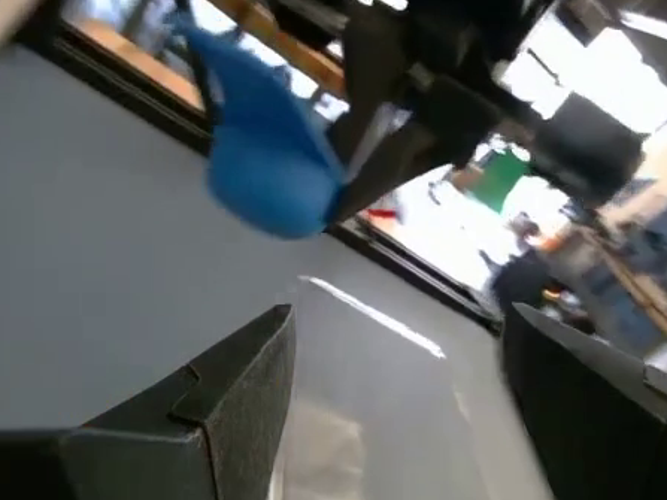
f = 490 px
For the point at <248, 276> versus the point at <5, 284>, the deeper object is the point at <248, 276>.
From the camera's viewpoint, the farther of the point at <619, 435> and the point at <427, 357> is the point at <427, 357>.
The distance of the point at <645, 344> from the point at <619, 435> is about one hundred fifty-nine inches.
Checking the point at <78, 372> against the point at <645, 344>, the farther from the camera turns out to be the point at <645, 344>.
Looking through the camera, the point at <66, 317> is about fourteen inches away.
